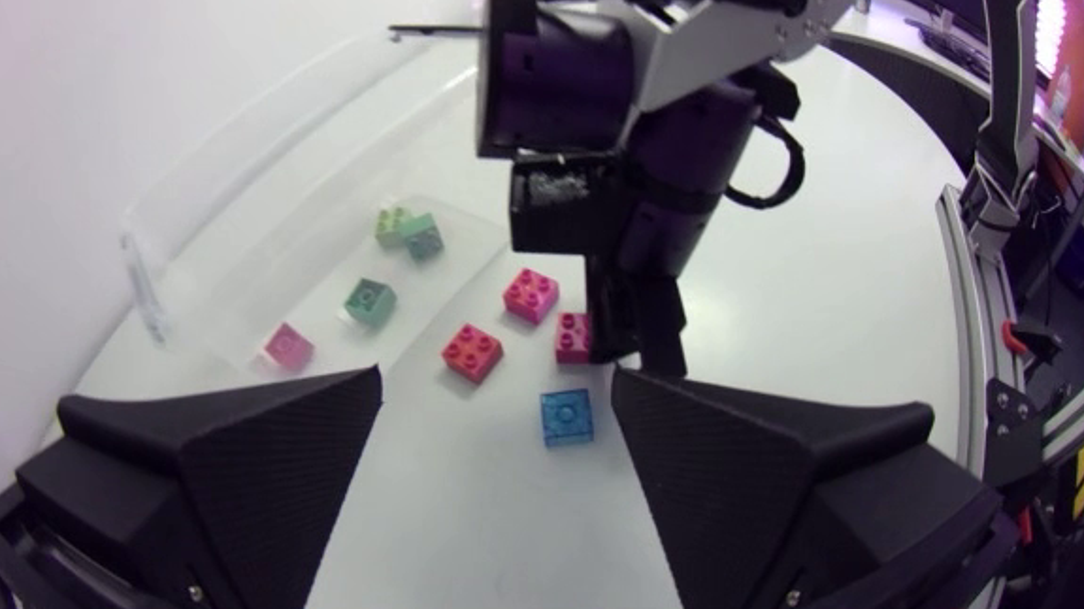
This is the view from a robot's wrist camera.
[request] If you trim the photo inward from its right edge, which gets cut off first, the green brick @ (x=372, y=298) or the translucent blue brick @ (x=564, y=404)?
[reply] the translucent blue brick
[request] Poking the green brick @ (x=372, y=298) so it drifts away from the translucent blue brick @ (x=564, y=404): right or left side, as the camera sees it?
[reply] right
